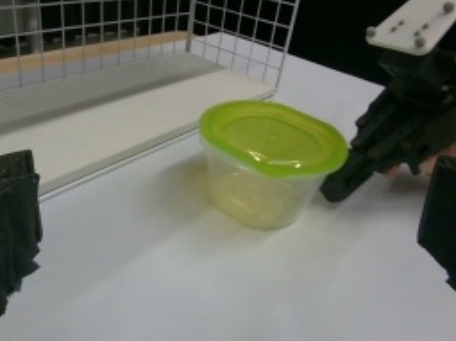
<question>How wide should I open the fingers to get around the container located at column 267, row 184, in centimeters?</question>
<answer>9cm.</answer>
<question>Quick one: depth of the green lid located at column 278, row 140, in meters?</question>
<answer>0.30m.</answer>
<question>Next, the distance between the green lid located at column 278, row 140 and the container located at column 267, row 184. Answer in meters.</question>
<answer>0.06m.</answer>
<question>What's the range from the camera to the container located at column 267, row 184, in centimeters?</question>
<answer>26cm.</answer>
